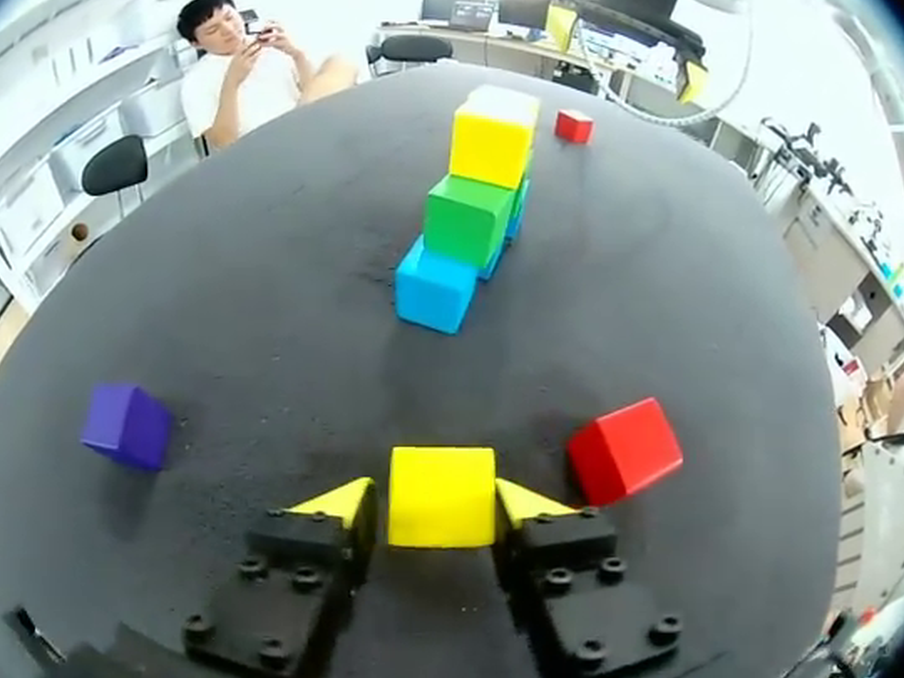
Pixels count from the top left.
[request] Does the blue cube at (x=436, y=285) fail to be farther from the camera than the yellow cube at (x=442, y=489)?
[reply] No
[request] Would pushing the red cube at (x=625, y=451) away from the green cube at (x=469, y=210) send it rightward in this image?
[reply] Yes
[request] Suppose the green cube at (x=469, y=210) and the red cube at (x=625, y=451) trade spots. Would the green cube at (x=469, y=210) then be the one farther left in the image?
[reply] No
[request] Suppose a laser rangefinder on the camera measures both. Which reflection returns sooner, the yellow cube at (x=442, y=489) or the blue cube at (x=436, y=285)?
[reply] The yellow cube
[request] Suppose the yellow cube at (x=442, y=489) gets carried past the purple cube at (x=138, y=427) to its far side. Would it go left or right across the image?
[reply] Left
